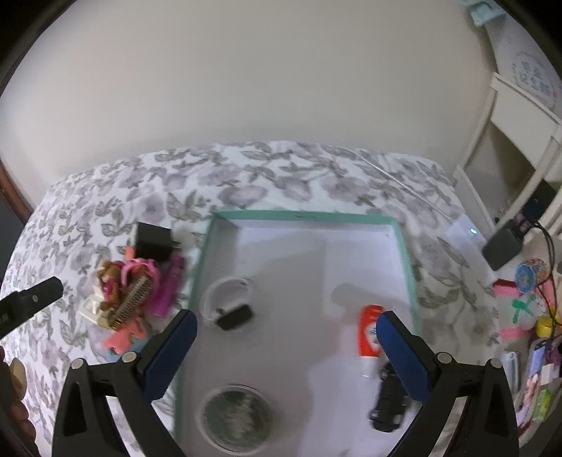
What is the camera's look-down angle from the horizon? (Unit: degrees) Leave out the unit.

53

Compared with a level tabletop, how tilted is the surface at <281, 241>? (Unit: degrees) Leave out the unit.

1

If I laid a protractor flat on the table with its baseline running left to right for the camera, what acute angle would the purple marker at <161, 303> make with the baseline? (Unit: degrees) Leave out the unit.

79

